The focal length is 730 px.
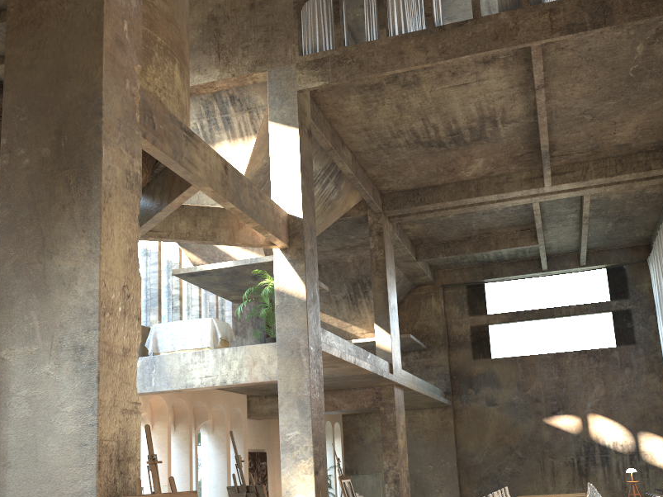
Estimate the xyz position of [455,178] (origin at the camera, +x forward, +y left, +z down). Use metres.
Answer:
(20.28, -3.44, -1.92)

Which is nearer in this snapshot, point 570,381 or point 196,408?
point 196,408

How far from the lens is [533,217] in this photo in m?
23.7

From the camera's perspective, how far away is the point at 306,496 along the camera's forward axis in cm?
1205

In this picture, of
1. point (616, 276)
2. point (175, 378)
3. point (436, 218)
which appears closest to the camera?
point (175, 378)

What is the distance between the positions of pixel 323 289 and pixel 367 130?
4095mm

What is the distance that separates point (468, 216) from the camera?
23.3m

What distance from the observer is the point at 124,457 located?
611 cm

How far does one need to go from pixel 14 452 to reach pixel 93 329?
4.02ft

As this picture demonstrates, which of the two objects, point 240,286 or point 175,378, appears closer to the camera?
point 175,378

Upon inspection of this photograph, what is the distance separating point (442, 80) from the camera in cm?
1526

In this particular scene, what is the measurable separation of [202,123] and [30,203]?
923cm

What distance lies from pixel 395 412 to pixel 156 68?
483 inches

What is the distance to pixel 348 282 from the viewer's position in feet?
85.5

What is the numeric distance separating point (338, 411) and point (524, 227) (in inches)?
372

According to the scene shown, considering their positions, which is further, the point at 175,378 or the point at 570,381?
the point at 570,381

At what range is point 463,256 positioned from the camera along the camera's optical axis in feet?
90.6

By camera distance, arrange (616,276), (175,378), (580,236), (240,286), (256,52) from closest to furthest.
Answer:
1. (175,378)
2. (256,52)
3. (240,286)
4. (580,236)
5. (616,276)

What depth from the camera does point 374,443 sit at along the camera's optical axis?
92.9 ft

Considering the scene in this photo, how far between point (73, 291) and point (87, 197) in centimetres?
83

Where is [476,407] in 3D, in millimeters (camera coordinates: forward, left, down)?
(27797, -5695, 6213)

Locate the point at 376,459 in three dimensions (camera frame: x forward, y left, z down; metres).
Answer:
(28.13, -1.80, 8.37)

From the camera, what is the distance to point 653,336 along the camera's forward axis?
86.9ft
